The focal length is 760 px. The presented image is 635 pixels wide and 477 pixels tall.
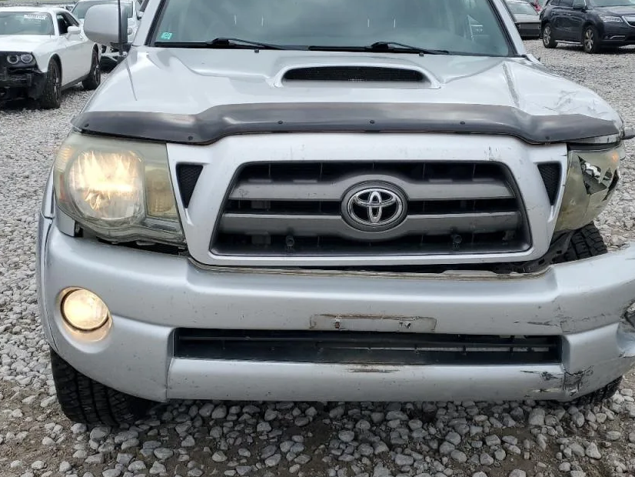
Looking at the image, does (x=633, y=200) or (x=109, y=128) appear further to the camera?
(x=633, y=200)

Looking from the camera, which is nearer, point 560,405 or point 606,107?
point 606,107

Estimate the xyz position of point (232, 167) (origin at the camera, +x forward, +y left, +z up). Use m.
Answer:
(2.05, 0.23, 0.19)

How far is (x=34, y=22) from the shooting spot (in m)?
11.6

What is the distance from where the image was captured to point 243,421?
292cm

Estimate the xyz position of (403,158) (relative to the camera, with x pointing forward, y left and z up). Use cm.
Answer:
(206, -24, 22)

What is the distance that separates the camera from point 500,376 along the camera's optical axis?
214 centimetres

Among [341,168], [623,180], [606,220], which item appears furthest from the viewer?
[623,180]

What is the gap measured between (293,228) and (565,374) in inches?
34.4

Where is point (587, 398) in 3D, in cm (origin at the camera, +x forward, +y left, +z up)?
(294, -105, -62)

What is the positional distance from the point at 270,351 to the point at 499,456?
105cm

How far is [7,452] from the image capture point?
109 inches

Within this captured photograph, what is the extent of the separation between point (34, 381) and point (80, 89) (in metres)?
11.8

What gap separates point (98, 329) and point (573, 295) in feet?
4.43

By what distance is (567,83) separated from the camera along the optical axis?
2.79m

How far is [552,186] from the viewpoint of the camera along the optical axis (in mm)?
2184

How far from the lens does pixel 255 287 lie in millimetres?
2067

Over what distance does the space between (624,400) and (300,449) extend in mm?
1343

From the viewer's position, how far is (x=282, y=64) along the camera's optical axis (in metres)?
2.72

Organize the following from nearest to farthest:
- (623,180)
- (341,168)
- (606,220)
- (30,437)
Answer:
(341,168) < (30,437) < (606,220) < (623,180)

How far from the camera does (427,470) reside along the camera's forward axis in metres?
2.63

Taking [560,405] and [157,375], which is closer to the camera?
[157,375]

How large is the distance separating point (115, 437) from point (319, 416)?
2.48 feet
